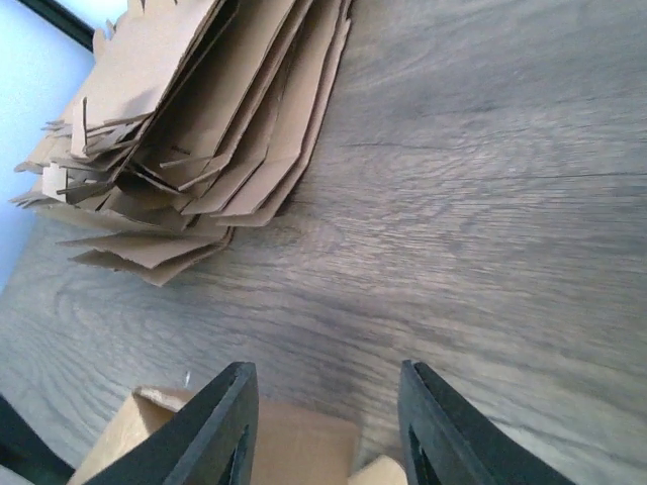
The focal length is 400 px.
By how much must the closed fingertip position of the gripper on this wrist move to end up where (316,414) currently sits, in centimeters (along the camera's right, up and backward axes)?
(-0.4, -5.6, -11.1)

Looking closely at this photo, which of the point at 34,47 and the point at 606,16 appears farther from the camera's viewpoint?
the point at 34,47

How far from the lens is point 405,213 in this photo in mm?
224

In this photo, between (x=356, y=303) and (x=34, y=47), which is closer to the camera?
(x=356, y=303)

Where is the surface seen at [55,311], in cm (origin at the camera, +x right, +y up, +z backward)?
(-31.2, -8.1, -45.7)

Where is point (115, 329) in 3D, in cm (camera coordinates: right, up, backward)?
(-19.0, -8.1, -36.2)

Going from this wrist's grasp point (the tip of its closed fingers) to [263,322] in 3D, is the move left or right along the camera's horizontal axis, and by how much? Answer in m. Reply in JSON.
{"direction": "left", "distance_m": 0.040}

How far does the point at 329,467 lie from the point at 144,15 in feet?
1.926

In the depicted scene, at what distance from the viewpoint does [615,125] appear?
0.176 m

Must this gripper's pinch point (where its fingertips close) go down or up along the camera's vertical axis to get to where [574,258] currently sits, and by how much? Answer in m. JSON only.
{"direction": "up", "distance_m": 0.028}

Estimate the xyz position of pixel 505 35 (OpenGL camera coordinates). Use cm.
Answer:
(10.7, 12.1, -22.8)

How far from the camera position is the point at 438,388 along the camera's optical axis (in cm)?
7.5

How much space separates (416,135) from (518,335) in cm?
13.0

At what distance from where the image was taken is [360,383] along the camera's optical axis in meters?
0.203

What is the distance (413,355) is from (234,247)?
0.548ft

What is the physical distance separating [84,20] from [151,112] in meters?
0.578

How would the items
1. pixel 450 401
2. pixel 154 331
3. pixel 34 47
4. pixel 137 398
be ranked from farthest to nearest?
pixel 34 47
pixel 154 331
pixel 137 398
pixel 450 401

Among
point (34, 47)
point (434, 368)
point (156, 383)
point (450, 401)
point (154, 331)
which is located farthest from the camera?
point (34, 47)

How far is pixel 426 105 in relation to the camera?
24.4 cm

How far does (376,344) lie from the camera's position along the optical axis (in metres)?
0.206

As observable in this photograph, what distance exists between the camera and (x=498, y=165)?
0.662 ft

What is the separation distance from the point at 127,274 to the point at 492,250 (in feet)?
1.105

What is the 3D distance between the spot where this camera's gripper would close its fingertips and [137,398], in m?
0.100

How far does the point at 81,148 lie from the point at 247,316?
0.199 m

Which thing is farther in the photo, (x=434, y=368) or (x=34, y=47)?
(x=34, y=47)

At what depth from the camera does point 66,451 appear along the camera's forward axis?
33.9 centimetres

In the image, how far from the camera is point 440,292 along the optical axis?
0.196m
